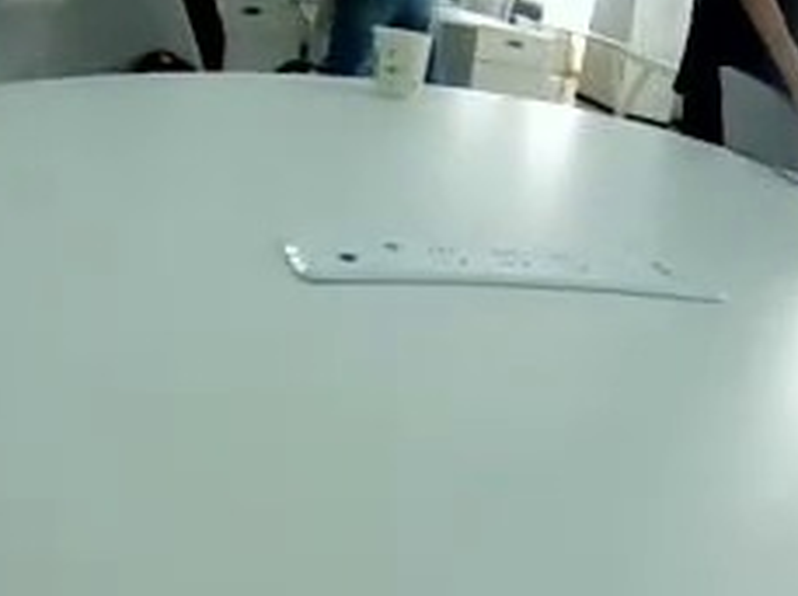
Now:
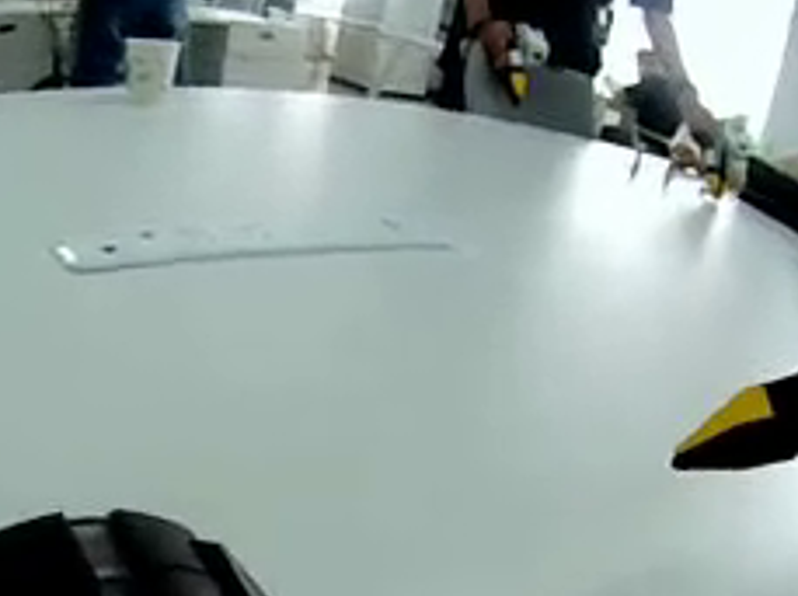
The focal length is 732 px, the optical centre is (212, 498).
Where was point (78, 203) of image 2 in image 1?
[314, 203]
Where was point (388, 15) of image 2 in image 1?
[634, 35]
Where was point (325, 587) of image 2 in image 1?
out of view
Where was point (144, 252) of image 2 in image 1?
[386, 266]
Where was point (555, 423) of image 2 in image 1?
out of view
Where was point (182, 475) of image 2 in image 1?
[401, 561]
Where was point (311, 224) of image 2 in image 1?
[570, 256]
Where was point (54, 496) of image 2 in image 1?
[242, 567]
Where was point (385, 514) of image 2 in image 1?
out of view
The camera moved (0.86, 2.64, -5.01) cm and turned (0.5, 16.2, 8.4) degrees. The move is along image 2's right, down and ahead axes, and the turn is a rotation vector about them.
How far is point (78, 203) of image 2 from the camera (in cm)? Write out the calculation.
Match in image 1: (314, 203)
Lens distortion: too large to triangulate
Depth ≈ 50.6 cm
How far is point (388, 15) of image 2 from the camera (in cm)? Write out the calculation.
Match in image 1: (634, 35)
Lens distortion: too large to triangulate
Depth ≈ 511.3 cm
